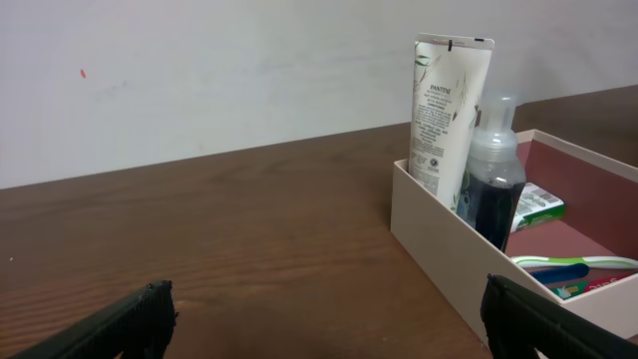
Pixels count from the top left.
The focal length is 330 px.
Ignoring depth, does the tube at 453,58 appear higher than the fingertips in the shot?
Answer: Yep
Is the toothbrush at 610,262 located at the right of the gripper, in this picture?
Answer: Yep
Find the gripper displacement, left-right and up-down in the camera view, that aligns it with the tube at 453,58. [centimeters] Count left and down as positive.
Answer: -10.4, -4.7
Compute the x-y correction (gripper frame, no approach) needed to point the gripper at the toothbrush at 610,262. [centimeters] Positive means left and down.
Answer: -27.2, 12.9
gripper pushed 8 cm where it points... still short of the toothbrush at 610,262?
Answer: Yep
